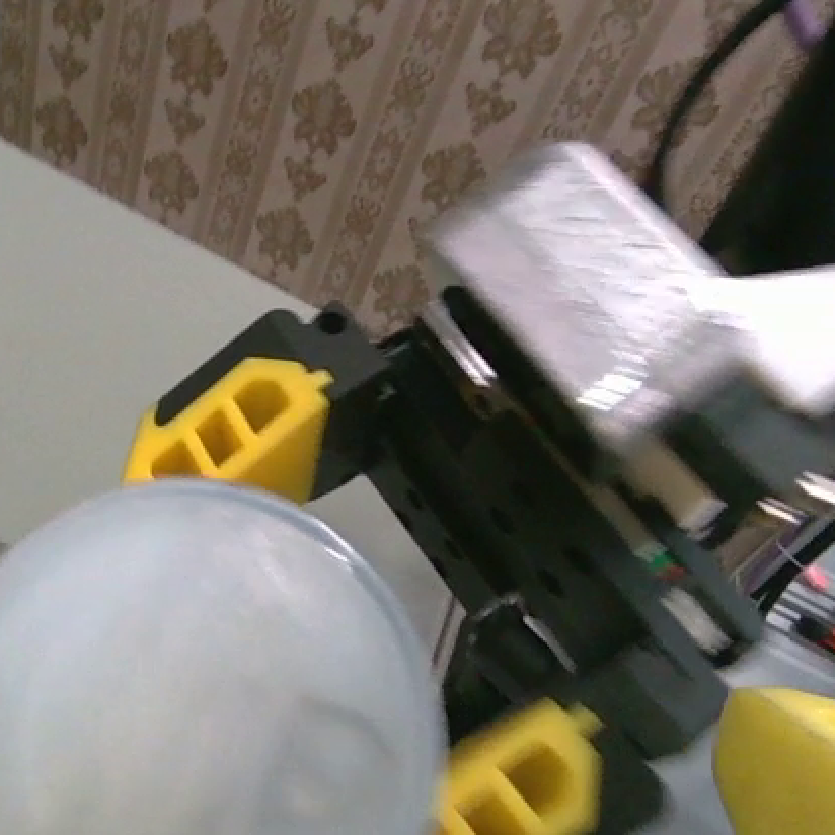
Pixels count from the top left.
(1) If the photo were flipped vertically, which side would the white pull-tab lid be on, right or left?
Solution: Left
(2) Should a rope on the white pull-tab lid be pulled rightwards to centre it in the frame?
Solution: Yes
